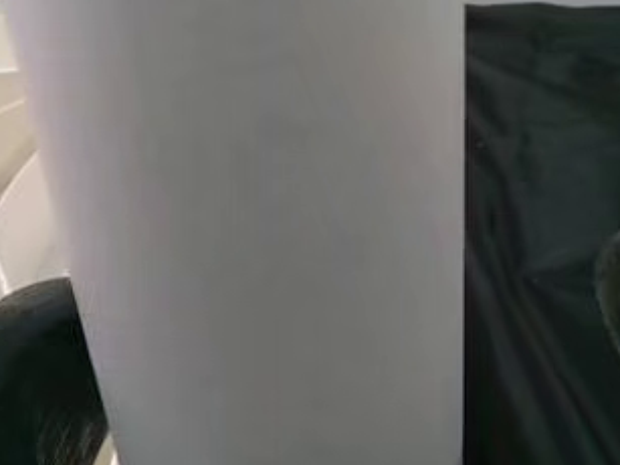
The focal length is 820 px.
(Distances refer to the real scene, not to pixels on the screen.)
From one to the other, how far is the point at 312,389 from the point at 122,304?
0.017 meters

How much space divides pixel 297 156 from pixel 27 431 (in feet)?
0.110

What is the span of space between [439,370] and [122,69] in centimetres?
3.7

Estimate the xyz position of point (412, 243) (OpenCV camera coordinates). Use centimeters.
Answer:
(0.8, 0.1, 6.5)

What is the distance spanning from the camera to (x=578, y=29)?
21.12 inches

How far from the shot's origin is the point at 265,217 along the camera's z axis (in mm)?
60

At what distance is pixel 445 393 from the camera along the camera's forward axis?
0.240ft

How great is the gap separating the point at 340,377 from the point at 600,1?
0.517 m

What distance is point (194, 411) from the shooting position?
68mm

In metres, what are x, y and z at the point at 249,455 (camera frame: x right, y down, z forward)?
(-0.005, 0.018, 0.069)

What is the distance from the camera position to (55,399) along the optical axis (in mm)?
74

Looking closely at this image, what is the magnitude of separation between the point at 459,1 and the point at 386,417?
0.034 metres

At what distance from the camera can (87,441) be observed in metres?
0.079

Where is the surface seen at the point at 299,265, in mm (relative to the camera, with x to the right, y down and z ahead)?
(-1, 2, 62)

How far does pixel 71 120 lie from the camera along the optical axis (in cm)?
6.1

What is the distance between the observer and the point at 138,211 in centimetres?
6.1

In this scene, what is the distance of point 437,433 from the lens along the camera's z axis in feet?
0.241
